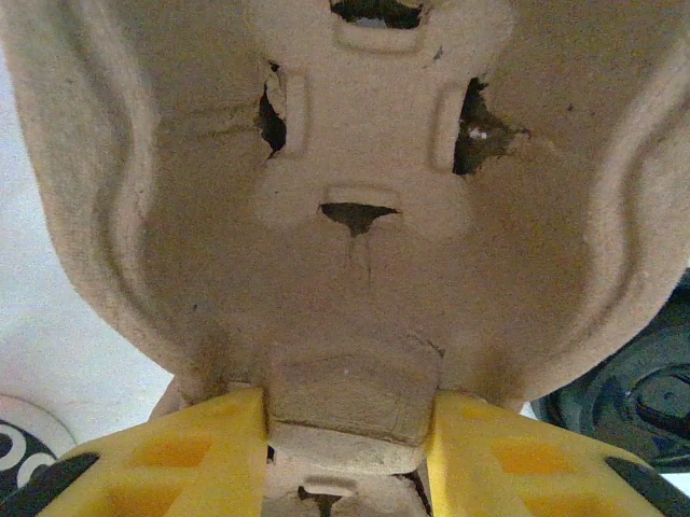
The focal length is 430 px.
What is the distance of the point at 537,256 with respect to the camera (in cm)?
8.2

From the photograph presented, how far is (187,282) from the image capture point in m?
0.084

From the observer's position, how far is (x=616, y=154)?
0.204 ft

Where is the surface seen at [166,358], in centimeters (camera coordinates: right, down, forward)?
(-3.3, 1.9, 8.0)

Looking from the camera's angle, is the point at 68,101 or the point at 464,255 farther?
the point at 464,255

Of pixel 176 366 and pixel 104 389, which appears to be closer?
pixel 176 366

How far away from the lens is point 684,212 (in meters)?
0.062

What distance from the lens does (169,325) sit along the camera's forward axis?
0.078m

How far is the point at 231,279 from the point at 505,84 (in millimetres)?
73

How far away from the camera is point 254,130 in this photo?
3.89 inches

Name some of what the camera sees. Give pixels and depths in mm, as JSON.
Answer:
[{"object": "pulp cup carrier", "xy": [356, 215], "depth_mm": 109}, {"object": "loose black lid", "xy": [636, 399], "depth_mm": 153}]

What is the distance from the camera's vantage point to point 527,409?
6.84 inches

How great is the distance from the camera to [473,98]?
0.334ft

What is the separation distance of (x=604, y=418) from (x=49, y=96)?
0.619ft

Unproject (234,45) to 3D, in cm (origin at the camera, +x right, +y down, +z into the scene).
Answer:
(-2.2, -4.3, 8.5)

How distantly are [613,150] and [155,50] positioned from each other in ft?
0.234

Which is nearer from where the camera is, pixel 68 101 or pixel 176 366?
pixel 68 101

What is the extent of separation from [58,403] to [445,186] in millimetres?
175
